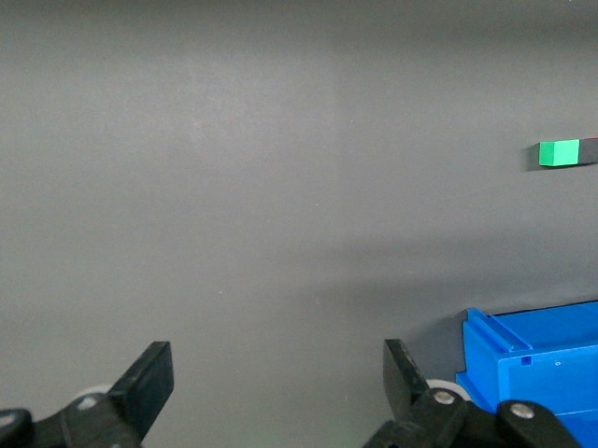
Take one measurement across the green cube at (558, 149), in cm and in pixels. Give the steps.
Real size ≈ 3.6 cm
Edge pixels: (558, 140), (560, 166)
Size in the image = sqrt((560 - 558)^2 + (166 - 140)^2) = 26 px
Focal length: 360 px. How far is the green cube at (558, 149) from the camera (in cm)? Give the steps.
Depth = focal length * real size / size in the image = 360 * 3.6 / 26 = 49.8 cm
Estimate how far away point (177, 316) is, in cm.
59.9
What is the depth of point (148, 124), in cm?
54.0
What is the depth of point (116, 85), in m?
0.529
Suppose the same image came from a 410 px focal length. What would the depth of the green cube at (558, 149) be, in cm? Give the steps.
Depth = focal length * real size / size in the image = 410 * 3.6 / 26 = 56.8 cm
